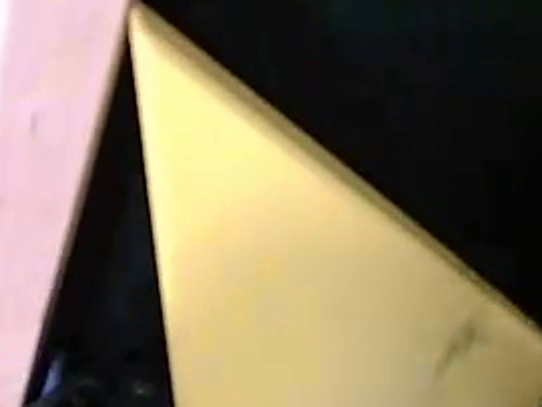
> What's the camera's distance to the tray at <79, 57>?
91 millimeters.
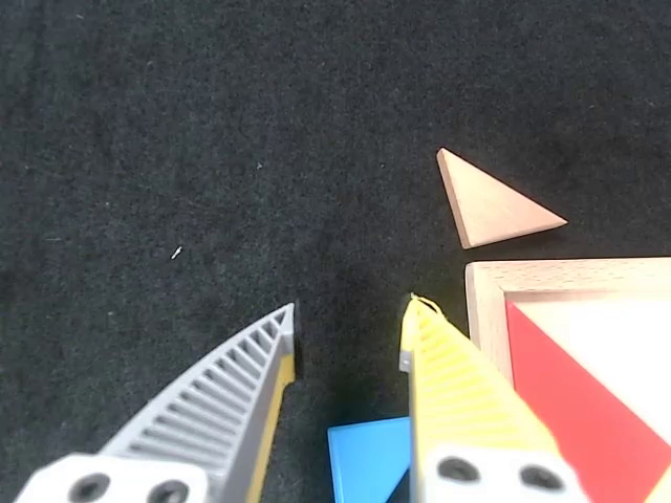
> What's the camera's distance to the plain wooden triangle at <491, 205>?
156 millimeters.
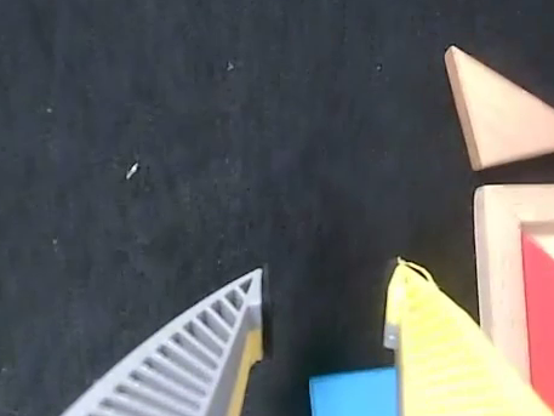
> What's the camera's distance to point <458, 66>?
151 millimeters.
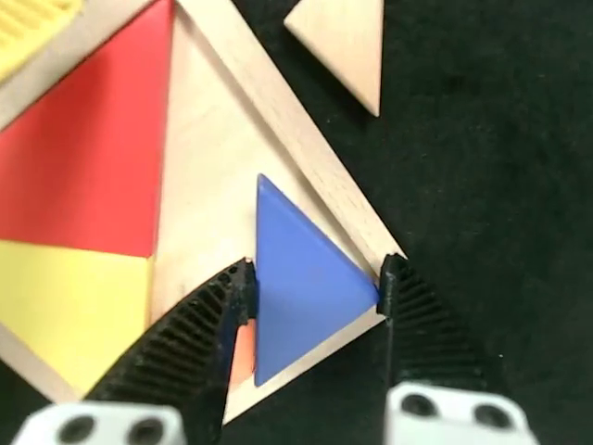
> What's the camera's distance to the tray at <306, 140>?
124 millimeters.
